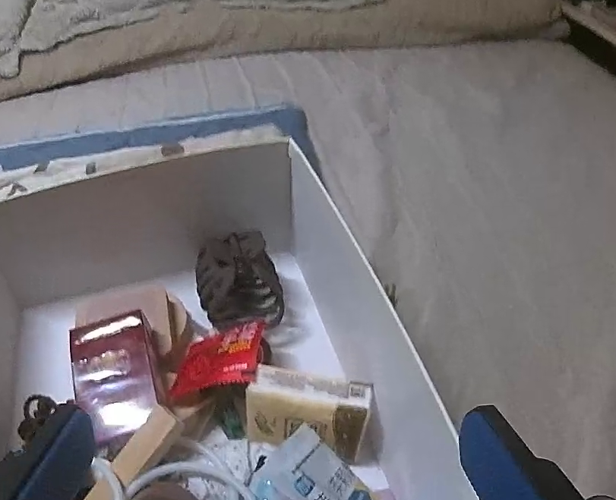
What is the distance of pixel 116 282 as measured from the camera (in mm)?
373

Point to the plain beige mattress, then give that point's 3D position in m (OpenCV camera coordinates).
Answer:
(579, 251), at (0.305, -0.002, 0.460)

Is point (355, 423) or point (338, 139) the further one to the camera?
point (338, 139)

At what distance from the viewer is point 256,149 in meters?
0.343

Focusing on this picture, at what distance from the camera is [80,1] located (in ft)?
2.301

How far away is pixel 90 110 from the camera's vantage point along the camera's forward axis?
0.651m

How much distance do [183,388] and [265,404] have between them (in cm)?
5.8

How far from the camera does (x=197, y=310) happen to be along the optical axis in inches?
14.34

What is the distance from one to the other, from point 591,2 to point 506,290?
901 millimetres

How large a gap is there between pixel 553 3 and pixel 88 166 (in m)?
1.037

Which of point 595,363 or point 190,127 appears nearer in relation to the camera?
point 595,363

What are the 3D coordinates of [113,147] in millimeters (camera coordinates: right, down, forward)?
(-248, -135, 555)

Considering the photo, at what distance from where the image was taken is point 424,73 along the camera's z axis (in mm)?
738

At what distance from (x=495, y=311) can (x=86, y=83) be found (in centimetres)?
73.9

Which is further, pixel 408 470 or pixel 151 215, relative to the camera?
pixel 151 215

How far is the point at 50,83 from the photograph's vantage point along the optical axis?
70.1 centimetres

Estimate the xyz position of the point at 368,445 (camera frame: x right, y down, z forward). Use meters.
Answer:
(0.043, 0.132, 0.295)

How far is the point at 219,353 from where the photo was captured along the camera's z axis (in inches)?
11.92

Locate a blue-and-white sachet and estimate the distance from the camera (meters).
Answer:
[336, 498], 0.217 meters
